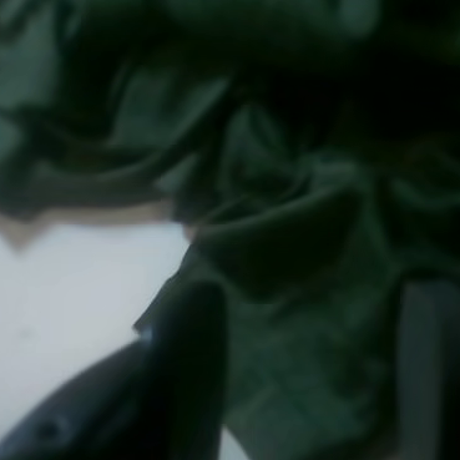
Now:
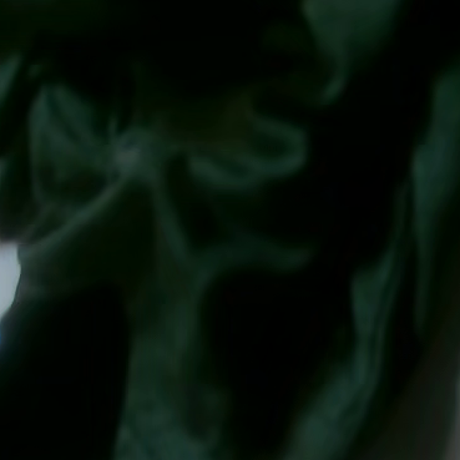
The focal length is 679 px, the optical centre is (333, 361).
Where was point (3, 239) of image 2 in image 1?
[173, 218]
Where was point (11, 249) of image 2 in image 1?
[177, 228]
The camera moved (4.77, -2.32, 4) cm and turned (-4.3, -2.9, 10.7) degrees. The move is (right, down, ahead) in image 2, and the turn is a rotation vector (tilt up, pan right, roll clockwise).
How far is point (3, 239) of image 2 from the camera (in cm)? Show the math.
Match in image 1: (173, 218)
Lens distortion: small
Corrected for the turn = (173, 218) rotated by (4.3, 2.9, -10.7) degrees = (178, 196)
Parallax in x = 178 − 3 = 175 px
Pixels from centre = 178 − 333 = -155 px
Depth = (focal length × move right − pixels from centre × move ahead) / parallax = (679 × 4.77 − (-155) × 4) / 175 = (3238.83 − (-620)) / 175 = 3858.83 / 175 = 22.1 cm
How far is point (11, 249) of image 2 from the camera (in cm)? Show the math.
Match in image 1: (177, 228)
Lens distortion: small
Corrected for the turn = (177, 228) rotated by (4.3, 2.9, -10.7) degrees = (184, 205)
Parallax in x = 184 − 11 = 173 px
Pixels from centre = 184 − 333 = -149 px
Depth = (focal length × move right − pixels from centre × move ahead) / parallax = (679 × 4.77 − (-149) × 4) / 173 = (3238.83 − (-596)) / 173 = 3834.83 / 173 = 22.2 cm
